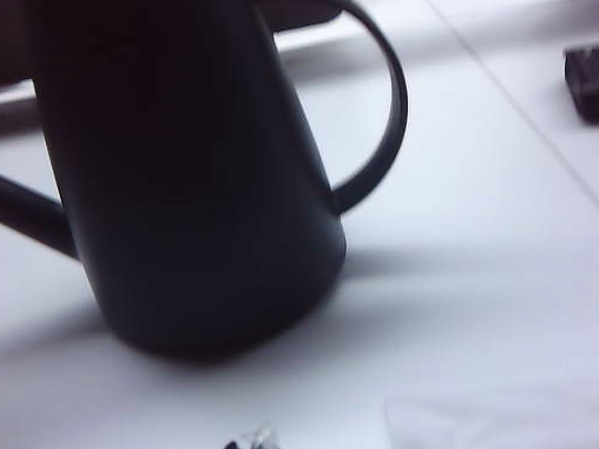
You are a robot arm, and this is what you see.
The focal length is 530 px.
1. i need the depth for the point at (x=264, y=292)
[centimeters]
26.5 centimeters
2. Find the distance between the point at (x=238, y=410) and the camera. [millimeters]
242 millimeters
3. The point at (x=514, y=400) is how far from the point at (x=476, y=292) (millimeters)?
65 millimeters
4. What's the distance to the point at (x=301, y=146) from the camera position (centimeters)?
25.9 centimeters
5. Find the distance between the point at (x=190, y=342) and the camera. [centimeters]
27.0 centimeters
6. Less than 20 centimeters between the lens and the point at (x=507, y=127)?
nope
